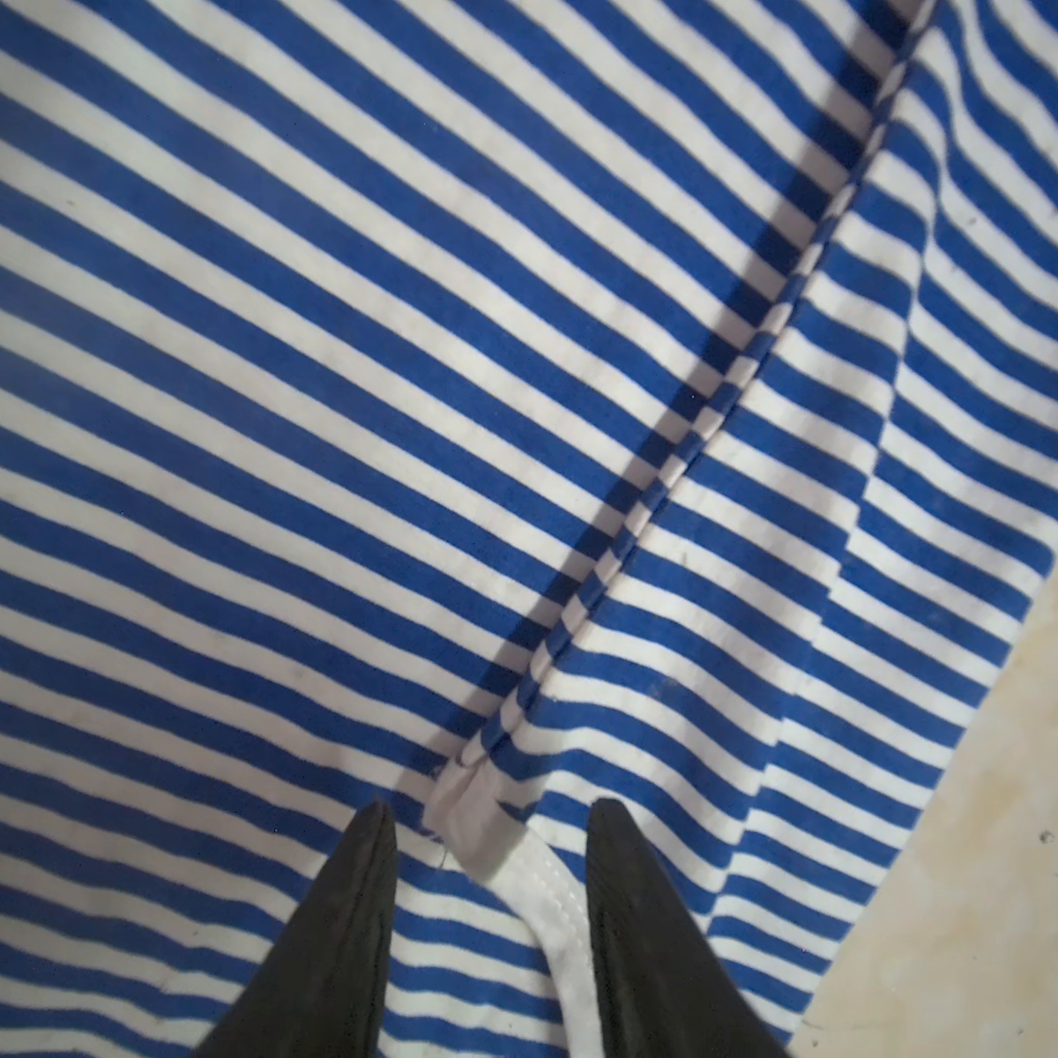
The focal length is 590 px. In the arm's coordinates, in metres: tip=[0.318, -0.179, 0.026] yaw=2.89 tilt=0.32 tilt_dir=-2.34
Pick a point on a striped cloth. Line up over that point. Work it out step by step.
Striped cloth: pixel (296, 409)
Going straight down, the gripper lands at: (461, 787)
Offset right in the image: about -0.026 m
Offset up in the image: about 0.065 m
Image right, in the arm's axes = (cos(yaw), sin(yaw)) = (cos(2.89), sin(2.89)) = (-0.969, 0.249)
Image up, in the arm's axes = (-sin(yaw), cos(yaw)) = (-0.249, -0.969)
Move = offset right * image right + offset up * image up = -0.026 * (-0.969, 0.249) + 0.065 * (-0.249, -0.969) = (0.009, -0.069) m
Target = tip + move = (0.318, -0.179) + (0.009, -0.069) = (0.327, -0.248) m
Length of the move = sqrt(0.009^2 + (-0.069)^2) = 0.070 m
Lined up before moving (within 0.02 m)? 0.070 >= 0.02, so no
